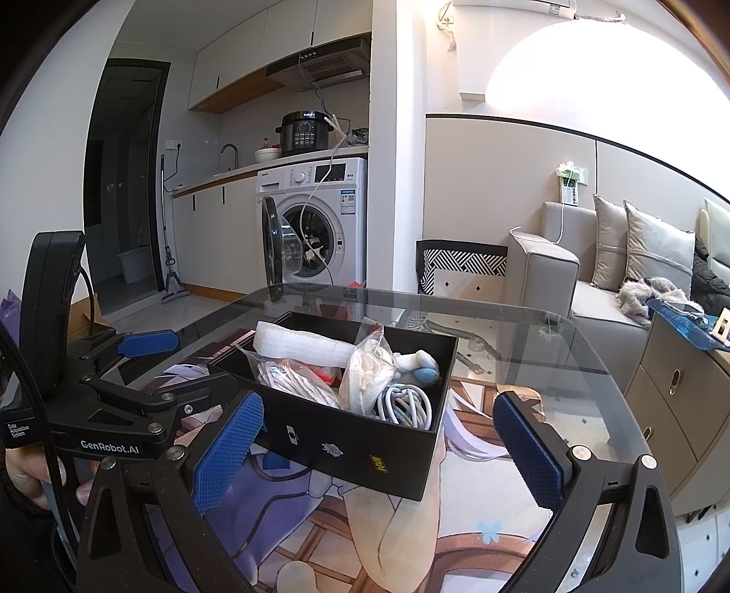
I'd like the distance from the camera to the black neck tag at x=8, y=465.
I can't tell, because I don't see any black neck tag.
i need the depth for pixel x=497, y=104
Maybe 1.177 m.
